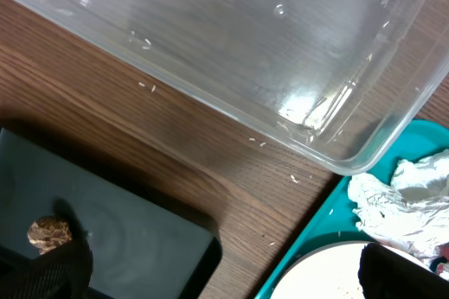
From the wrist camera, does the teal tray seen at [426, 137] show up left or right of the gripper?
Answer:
right
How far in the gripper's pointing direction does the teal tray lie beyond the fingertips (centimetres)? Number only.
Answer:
17.5
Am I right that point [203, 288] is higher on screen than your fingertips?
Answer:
no
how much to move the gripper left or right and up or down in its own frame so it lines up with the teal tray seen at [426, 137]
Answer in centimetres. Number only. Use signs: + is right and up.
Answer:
[19.1, -3.0]
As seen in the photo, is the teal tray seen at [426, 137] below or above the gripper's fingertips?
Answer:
above
